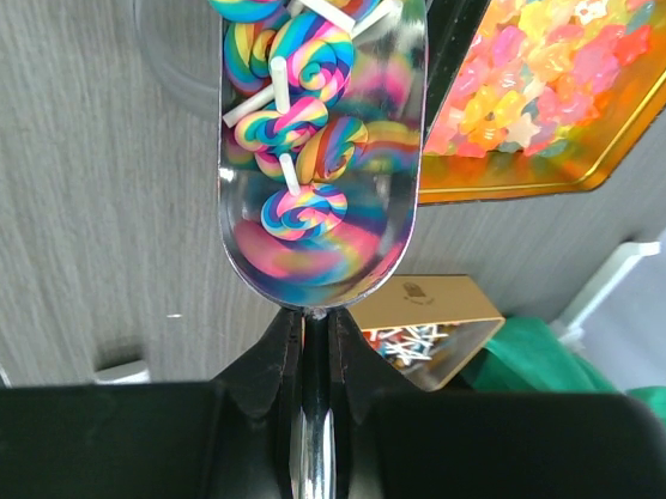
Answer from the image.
Tell me: the point at (395, 320) or the shiny metal scoop at (403, 147), which is nearer the camera? the shiny metal scoop at (403, 147)
I need to know: is the point at (80, 347) over 0.2 m from the camera? Write 1 for yes and 0 for no. 1
please estimate depth for the point at (491, 60)
In m, please. ~0.243 m
How far is the point at (134, 369) from me, looking through this camera in m? ~0.282 m
What's the camera depth reading for the point at (237, 296) in m? ~0.304 m
How far does the camera sit from the point at (491, 360) in m? ~0.544 m
